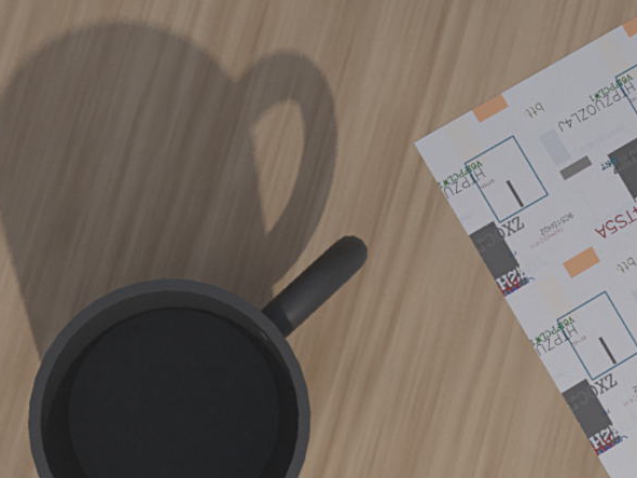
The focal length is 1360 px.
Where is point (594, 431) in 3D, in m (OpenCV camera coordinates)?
(0.087, 0.060, 0.430)

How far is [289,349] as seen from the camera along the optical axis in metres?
0.343

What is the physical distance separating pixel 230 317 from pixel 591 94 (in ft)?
0.470

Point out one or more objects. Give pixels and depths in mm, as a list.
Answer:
- mug [180,391]: 416 mm

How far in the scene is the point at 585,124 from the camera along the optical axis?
44.1cm

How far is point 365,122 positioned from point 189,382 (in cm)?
9.9

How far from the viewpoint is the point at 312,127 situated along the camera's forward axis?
433 millimetres

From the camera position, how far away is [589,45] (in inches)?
17.48

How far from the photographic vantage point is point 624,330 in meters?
0.435

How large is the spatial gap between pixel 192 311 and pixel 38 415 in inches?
3.62

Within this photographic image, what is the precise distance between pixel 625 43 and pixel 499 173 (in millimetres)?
60

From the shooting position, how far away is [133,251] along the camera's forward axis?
1.389ft

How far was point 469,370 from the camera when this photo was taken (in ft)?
1.408

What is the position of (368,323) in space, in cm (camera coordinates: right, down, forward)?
(1.6, 2.6, 42.8)

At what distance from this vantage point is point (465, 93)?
0.439 m
